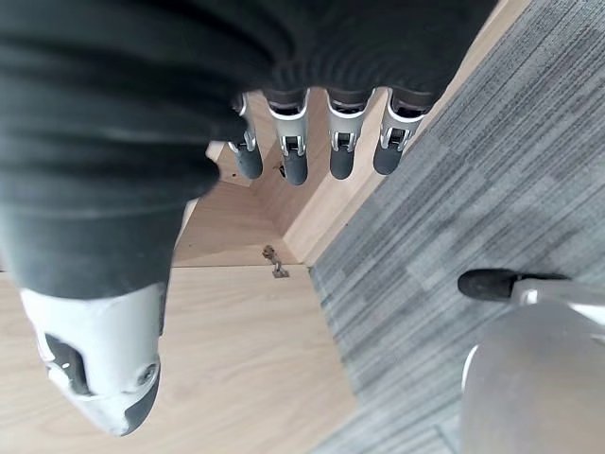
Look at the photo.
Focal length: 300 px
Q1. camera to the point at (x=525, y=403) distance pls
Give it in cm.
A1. 16cm or so.

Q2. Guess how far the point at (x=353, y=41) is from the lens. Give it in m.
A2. The depth is 0.06m.

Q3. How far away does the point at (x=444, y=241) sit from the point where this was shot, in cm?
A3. The camera is 66cm from the point at (x=444, y=241).

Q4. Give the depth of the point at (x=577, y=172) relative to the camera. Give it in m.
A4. Roughly 0.52m from the viewpoint.

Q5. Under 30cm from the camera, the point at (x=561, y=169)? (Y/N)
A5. N

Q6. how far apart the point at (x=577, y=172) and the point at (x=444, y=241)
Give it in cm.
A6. Just about 25cm.

